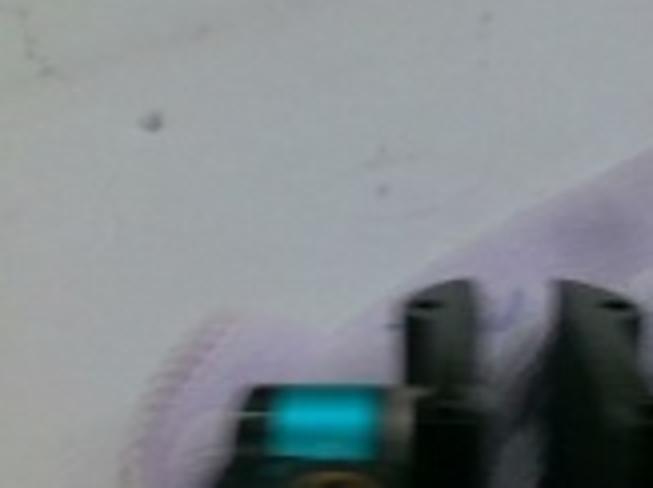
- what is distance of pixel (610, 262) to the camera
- Looking through the camera, pixel (610, 262) is about 11.0 centimetres away.
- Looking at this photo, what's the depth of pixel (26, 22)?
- The picture puts pixel (26, 22) at a depth of 24.0 centimetres.
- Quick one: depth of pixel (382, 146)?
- The distance from the camera to pixel (382, 146) is 19.3 centimetres.
